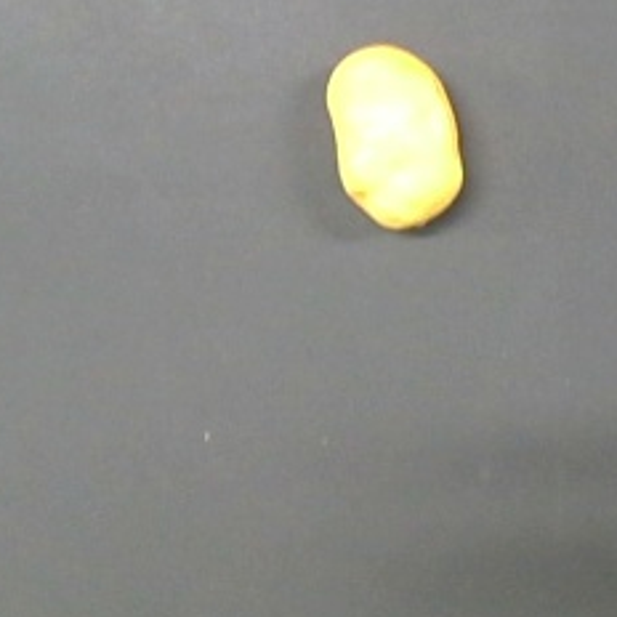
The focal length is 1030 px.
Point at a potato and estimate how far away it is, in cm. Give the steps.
Pixel: (392, 113)
Edge pixels: (380, 43), (411, 227)
Size in pixels = √((411 − 380)² + (227 − 43)²) = 187 px
True size ≈ 9.5 cm
Distance = focal length × true size ÷ size in pixels = 1030 × 9.5 ÷ 187 = 52.3 cm
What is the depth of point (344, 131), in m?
0.523
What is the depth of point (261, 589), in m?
0.598
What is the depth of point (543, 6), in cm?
55.0
